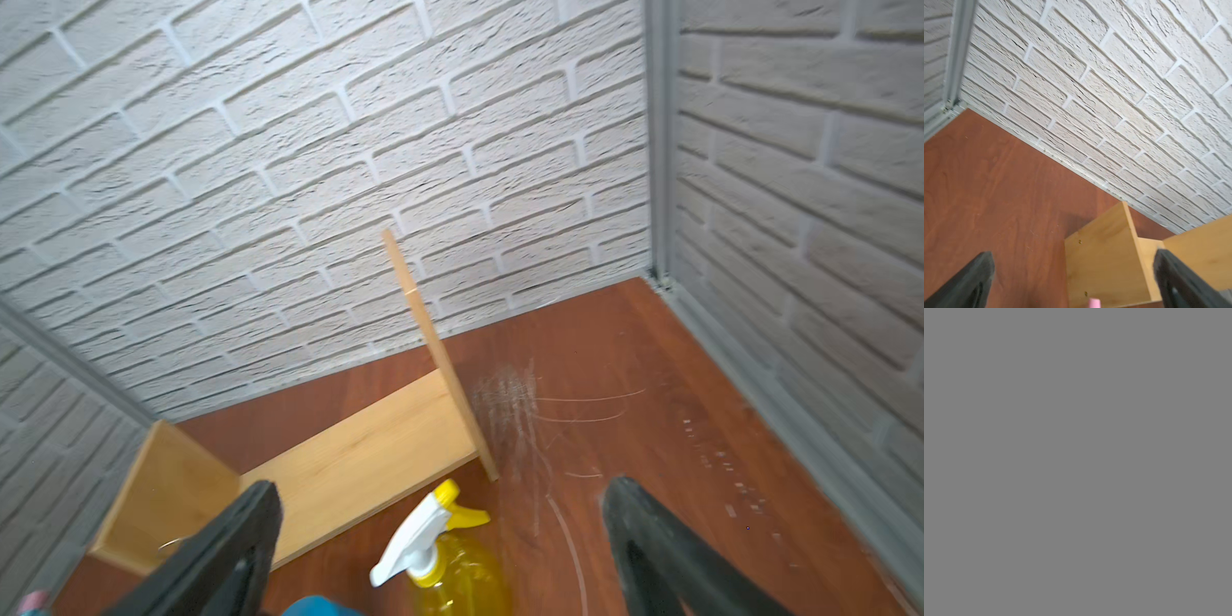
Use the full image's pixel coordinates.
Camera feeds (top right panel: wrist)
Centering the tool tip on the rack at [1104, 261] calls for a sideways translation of 5.5 cm to the right.
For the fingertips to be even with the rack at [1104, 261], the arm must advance 14.9 cm.
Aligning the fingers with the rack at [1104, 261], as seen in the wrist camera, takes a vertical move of 22.3 cm down.
